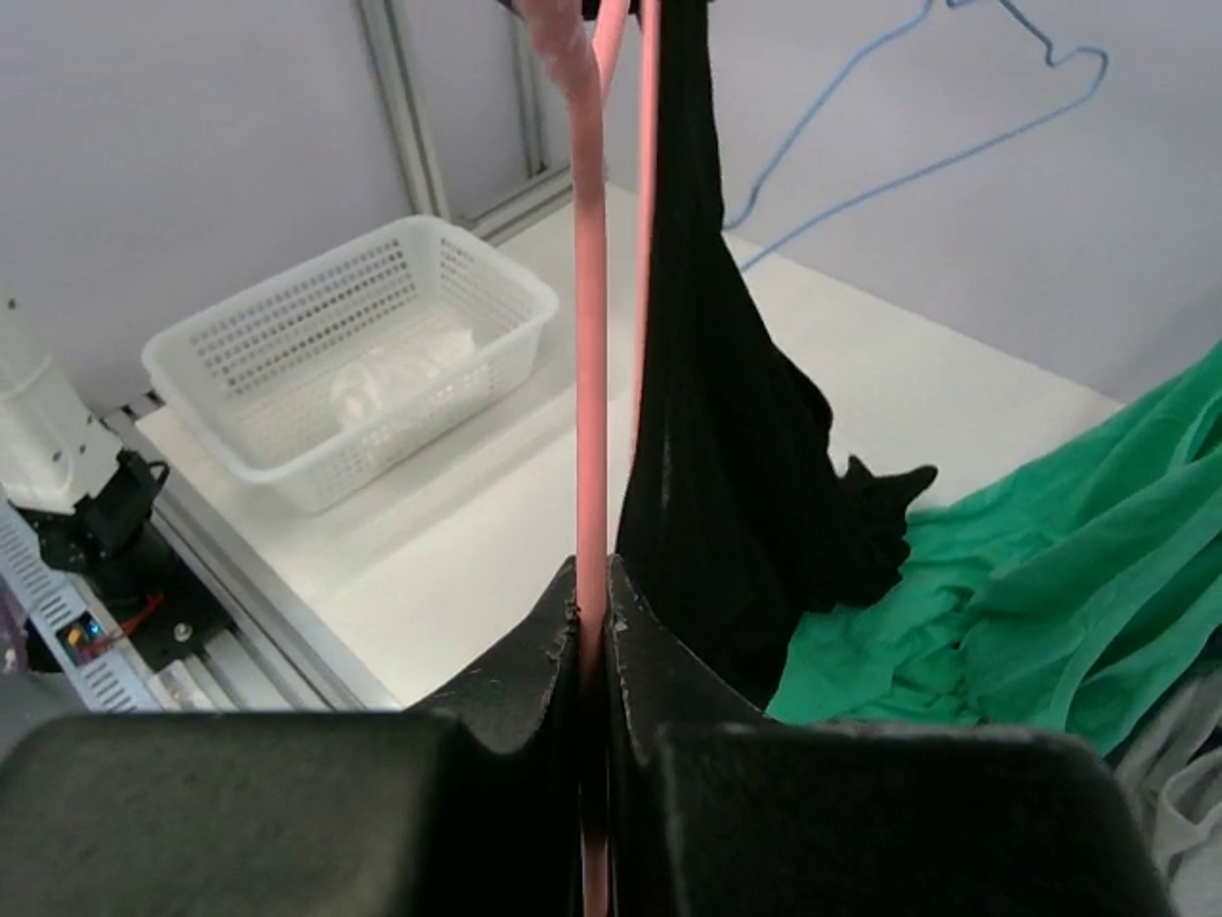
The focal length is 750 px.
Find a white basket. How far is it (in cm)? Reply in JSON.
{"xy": [243, 371], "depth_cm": 79.4}
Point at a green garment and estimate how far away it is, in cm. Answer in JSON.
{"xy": [1058, 597], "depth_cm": 44.0}
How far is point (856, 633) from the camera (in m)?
0.563
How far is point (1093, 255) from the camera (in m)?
0.710
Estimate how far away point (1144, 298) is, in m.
0.703
